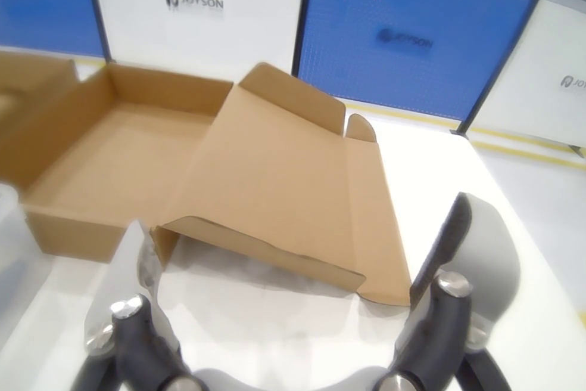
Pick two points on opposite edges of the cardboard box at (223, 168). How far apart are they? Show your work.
Physical span ~ 48.8 cm
Edges: (4, 136), (388, 193)
Span in the image = sqrt((388 - 4)**2 + (193 - 136)**2) = 388 px
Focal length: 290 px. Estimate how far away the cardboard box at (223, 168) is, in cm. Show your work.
Distance = focal length * physical span / span in the image = 290 * 48.8 / 388 = 36.5 cm
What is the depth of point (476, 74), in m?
2.20
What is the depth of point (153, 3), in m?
1.95
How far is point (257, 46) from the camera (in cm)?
213.3
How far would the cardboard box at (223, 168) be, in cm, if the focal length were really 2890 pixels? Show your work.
Distance = focal length * physical span / span in the image = 2890 * 48.8 / 388 = 363.5 cm
